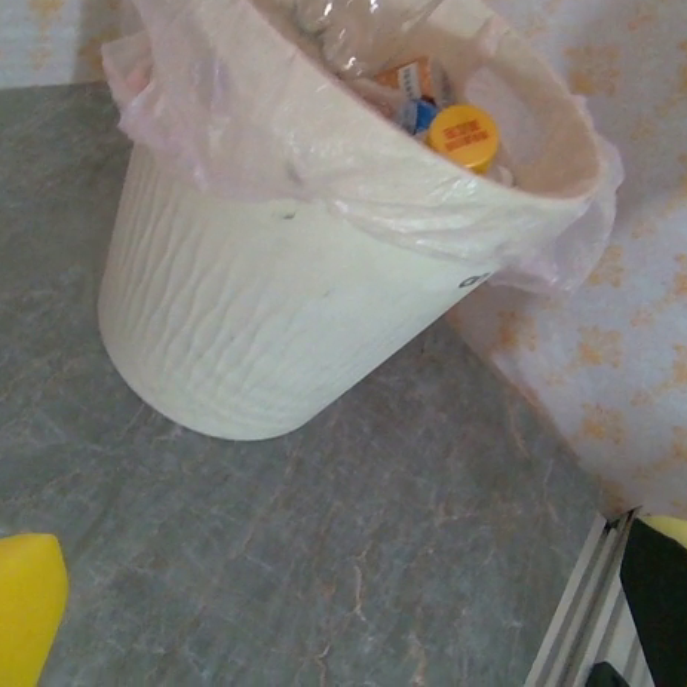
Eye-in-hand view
[request] How big is the sideways gap from the hand to the thin pale liner at <208, 107>, and which way?
(A) left 6 centimeters
(B) right 6 centimeters
[reply] (A)
[request] I need the distance from the fingertips to the orange cap at <463, 135>.
(A) 6 centimeters
(B) 20 centimeters
(C) 11 centimeters
(D) 4 centimeters
[reply] (B)
[request] Let me know the depth of the thin pale liner at <208, 107>.
(A) 24 centimeters
(B) 13 centimeters
[reply] (A)
